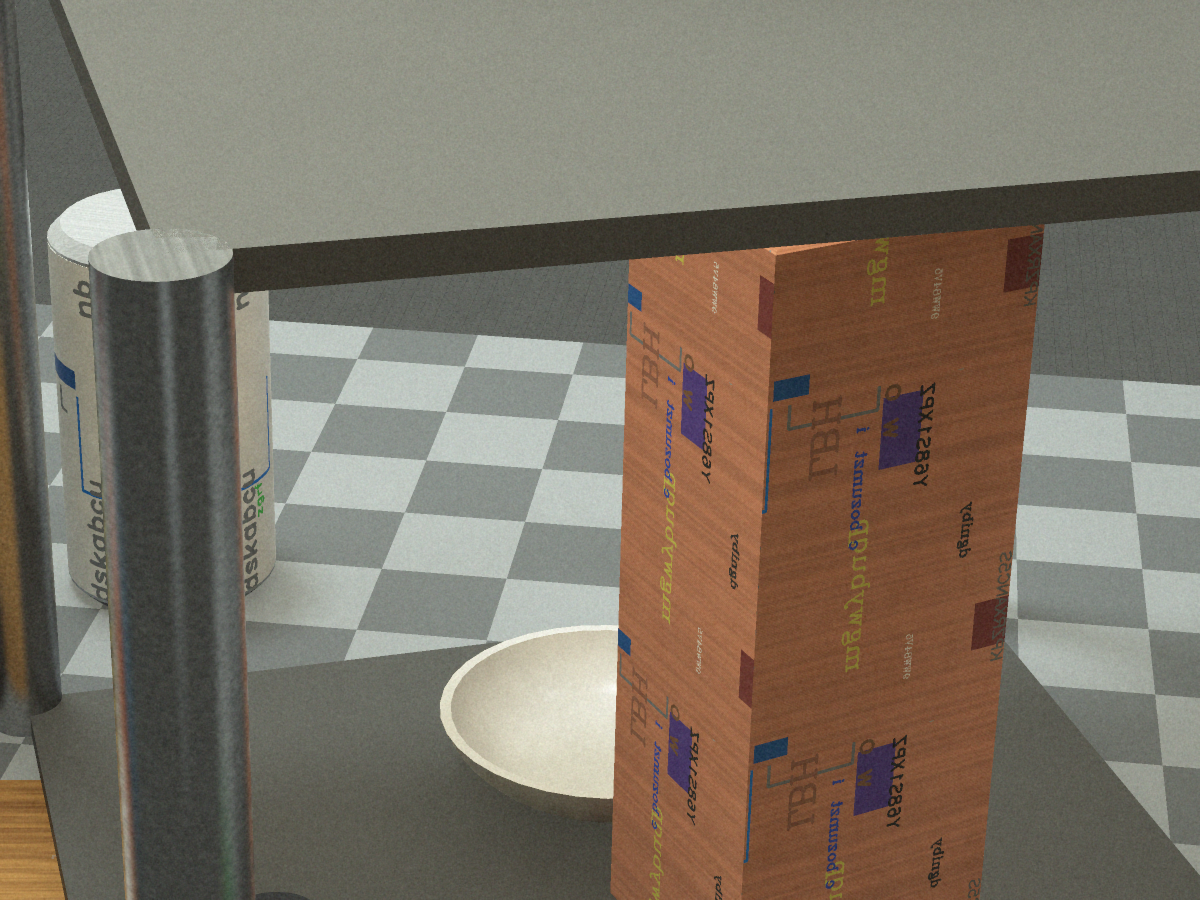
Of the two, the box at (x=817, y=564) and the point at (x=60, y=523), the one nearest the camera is the box at (x=817, y=564).
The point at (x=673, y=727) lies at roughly 69.9 centimetres from the camera.
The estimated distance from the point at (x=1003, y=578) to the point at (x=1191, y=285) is 243.3 centimetres.
